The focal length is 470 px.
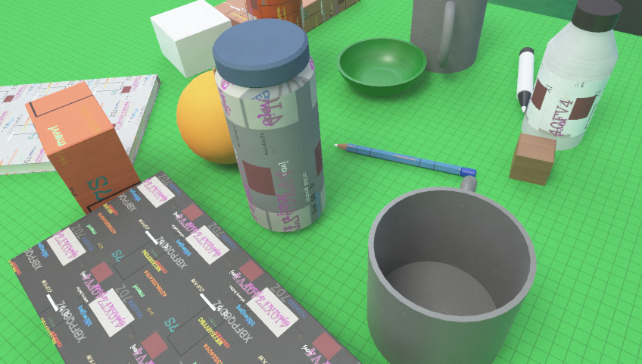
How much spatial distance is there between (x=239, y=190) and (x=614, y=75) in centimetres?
39.7

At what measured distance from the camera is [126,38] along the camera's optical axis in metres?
0.599

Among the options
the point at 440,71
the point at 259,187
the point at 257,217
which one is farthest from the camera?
the point at 440,71

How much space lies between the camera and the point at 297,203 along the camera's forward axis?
34.0 cm

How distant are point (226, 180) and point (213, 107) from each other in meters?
0.071

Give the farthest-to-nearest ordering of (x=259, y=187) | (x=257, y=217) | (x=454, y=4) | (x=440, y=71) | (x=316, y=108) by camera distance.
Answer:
(x=440, y=71), (x=454, y=4), (x=257, y=217), (x=259, y=187), (x=316, y=108)

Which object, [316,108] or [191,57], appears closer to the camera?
[316,108]

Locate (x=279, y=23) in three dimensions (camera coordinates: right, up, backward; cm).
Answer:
(-2.6, 9.8, -29.0)

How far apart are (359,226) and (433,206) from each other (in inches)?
3.41

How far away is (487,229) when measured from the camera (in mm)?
287

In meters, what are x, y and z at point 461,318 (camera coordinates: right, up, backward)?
(0.067, -0.065, -0.225)

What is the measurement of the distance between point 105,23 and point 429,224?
0.542 m

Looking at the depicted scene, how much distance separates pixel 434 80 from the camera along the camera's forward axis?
1.620 feet

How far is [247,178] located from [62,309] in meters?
0.138

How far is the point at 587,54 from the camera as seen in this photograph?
1.143 ft

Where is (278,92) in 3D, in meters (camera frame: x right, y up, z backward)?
(-0.024, 0.052, -0.271)

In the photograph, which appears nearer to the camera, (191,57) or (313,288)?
(313,288)

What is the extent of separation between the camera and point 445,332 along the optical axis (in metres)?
0.233

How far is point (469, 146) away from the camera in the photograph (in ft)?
1.382

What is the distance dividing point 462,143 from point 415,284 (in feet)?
0.522

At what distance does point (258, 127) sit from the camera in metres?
0.285

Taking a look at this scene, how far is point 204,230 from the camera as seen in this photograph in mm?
312

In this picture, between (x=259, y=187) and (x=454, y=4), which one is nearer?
(x=259, y=187)
